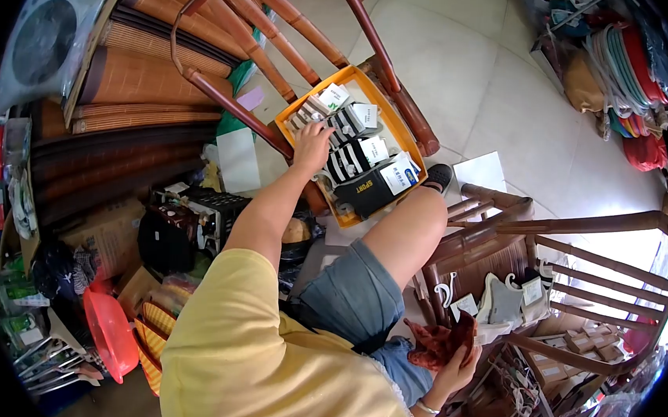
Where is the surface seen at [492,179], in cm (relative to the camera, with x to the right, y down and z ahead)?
(64.2, -10.9, 81.4)

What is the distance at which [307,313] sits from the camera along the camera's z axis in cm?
46.0

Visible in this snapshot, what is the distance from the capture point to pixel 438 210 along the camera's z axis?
17.58 inches

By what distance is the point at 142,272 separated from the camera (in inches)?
25.67

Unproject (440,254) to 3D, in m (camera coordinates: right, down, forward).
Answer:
(0.242, 0.109, 0.503)

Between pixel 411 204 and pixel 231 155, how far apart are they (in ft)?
2.875

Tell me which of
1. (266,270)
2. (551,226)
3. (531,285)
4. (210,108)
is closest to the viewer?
(266,270)

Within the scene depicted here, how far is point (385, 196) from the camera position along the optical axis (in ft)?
1.821

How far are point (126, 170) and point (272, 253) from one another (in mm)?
866

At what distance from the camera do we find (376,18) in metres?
0.817

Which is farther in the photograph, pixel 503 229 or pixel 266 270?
pixel 503 229

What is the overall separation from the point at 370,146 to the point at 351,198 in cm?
13.7

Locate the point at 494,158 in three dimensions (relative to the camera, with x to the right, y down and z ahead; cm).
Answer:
(65.4, -19.3, 80.3)

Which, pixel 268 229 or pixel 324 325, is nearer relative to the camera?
pixel 268 229

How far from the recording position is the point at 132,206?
692mm

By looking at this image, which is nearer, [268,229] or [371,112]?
[268,229]

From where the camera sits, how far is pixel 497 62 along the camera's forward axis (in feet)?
2.336

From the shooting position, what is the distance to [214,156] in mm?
1029

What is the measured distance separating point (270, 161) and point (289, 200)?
0.643 metres

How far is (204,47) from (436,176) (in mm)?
1086

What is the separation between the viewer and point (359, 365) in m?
0.259

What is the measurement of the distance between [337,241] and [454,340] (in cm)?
71.1

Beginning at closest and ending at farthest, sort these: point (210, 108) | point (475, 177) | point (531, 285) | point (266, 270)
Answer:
point (266, 270), point (531, 285), point (475, 177), point (210, 108)
